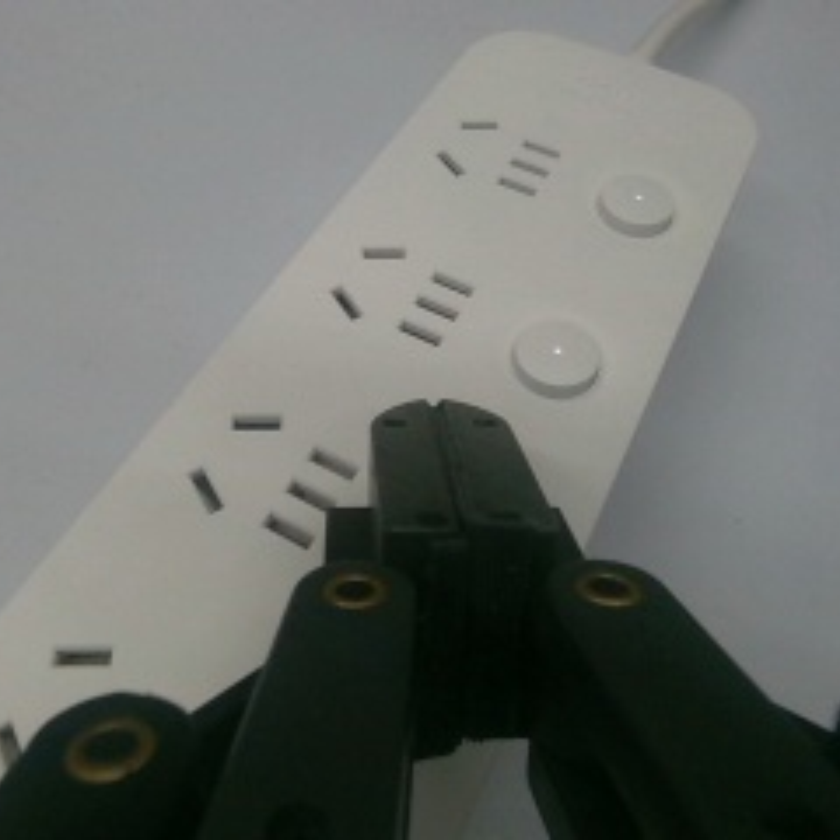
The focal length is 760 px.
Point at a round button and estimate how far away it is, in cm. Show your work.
Location: (558, 355)
Opposite edges: (520, 340), (592, 376)
Apparent size = sqrt((592 - 520)**2 + (376 - 340)**2) = 80 px
Actual size ~ 1.3 cm
Distance from the camera = focal length * actual size / apparent size = 760 * 1.3 / 80 = 12.3 cm
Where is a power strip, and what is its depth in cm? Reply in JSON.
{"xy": [488, 288], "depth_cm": 13.7}
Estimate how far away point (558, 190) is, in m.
0.150
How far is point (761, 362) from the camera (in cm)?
16.6
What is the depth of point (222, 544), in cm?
11.0
